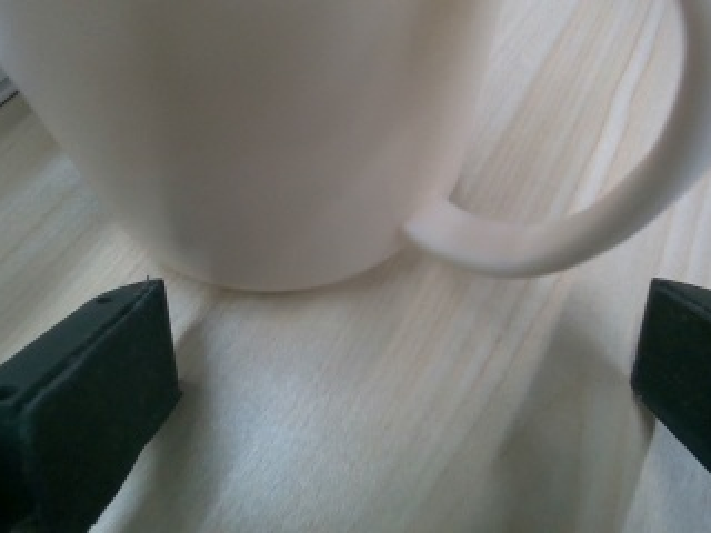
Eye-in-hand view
The nearer to the camera, of the surface at [509, 38] and the surface at [621, 369], is the surface at [621, 369].
For the surface at [569, 218] versus the surface at [185, 409], closer to the camera is the surface at [569, 218].
In this image, the depth of the surface at [372, 216] is roughly 85 mm.
The surface at [127, 329] sits 70 mm from the camera.
From the surface at [509, 38] to the surface at [372, 216] it is 96 mm.
The straight-line distance between the surface at [185, 409] and the surface at [127, 329] is 30 mm.
The surface at [672, 349] has a depth from the camera of 77 mm.
